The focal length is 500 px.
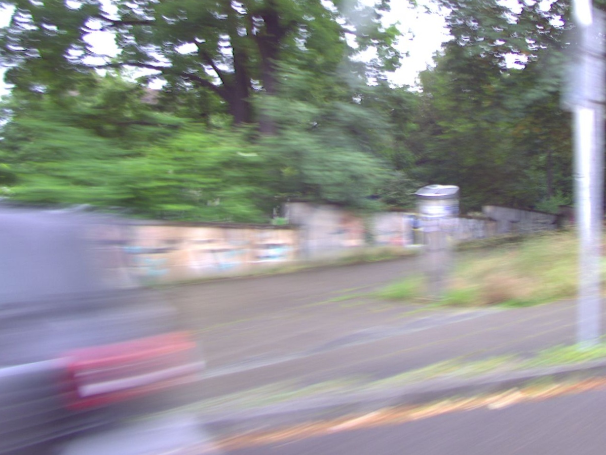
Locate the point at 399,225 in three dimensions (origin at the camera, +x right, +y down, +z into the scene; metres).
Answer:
(2.96, -0.06, 15.28)

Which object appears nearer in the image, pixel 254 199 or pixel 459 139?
pixel 254 199

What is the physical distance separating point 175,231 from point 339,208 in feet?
16.2

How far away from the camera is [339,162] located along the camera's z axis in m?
11.2

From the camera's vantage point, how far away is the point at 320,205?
12481mm

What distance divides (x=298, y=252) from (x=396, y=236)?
4408mm

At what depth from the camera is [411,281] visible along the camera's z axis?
847 cm

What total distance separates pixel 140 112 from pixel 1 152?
16073mm

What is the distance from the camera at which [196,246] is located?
981 centimetres

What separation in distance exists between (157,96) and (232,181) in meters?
15.4

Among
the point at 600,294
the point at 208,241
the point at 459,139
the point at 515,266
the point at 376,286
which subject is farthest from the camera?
the point at 459,139

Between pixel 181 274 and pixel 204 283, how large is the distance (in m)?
0.49

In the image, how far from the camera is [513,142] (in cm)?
2930

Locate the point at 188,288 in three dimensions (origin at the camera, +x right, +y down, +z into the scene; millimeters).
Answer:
(-1954, 1006, 8916)

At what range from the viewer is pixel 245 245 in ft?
35.1

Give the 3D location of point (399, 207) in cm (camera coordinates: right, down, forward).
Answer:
(296, -60, 1523)

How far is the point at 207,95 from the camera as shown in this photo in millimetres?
25545

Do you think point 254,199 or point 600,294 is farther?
point 254,199

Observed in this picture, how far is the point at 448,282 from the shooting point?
7.67 meters

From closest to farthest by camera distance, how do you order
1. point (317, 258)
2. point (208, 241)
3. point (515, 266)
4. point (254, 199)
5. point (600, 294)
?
point (600, 294) < point (515, 266) < point (208, 241) < point (254, 199) < point (317, 258)

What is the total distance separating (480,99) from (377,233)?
12.8m

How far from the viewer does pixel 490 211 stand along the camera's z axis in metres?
21.4

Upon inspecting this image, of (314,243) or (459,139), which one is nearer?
(314,243)
